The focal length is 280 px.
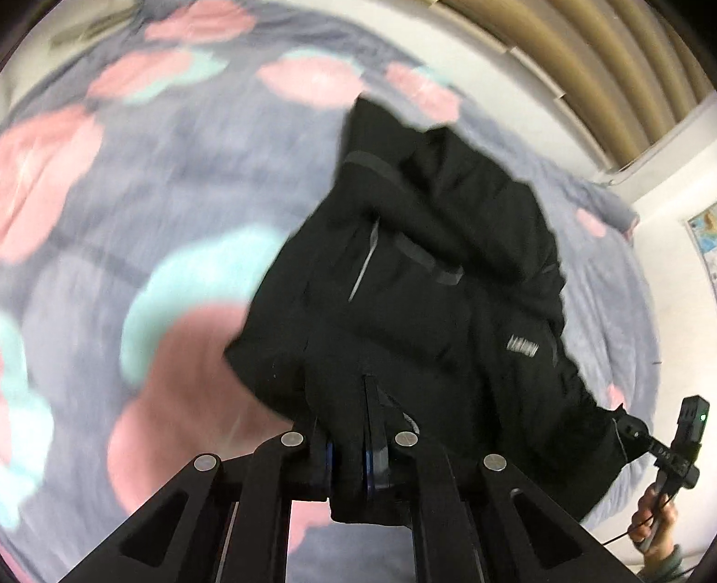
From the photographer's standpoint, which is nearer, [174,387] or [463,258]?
[174,387]

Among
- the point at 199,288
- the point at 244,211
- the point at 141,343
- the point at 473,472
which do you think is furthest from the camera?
the point at 244,211

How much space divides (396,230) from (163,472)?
12.88 inches

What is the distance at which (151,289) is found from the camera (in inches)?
7.22

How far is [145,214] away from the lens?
8.08 inches

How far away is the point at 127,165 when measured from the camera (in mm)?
221

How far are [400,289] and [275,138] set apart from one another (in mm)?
260

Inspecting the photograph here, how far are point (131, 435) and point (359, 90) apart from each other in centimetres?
62.5

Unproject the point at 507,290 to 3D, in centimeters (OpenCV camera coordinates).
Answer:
(20.6, -0.3, 35.5)

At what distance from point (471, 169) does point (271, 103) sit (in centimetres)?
30.6

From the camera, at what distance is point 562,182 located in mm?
735

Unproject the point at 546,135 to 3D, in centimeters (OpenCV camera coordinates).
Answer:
(65.9, -56.0, 72.6)

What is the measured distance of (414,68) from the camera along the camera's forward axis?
23.20 inches

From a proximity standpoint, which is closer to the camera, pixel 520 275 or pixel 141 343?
pixel 141 343

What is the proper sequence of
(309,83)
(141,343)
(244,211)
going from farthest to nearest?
(309,83), (244,211), (141,343)

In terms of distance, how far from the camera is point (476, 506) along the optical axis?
57 mm

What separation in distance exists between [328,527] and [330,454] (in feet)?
0.59

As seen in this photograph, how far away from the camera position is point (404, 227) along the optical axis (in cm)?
31.5

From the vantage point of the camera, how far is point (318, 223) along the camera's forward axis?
10.52 inches

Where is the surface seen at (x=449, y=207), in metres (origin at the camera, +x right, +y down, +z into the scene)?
(0.106, -0.098, 0.312)

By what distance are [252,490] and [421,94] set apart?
77.0 cm

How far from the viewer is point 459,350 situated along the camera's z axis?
29.6 centimetres
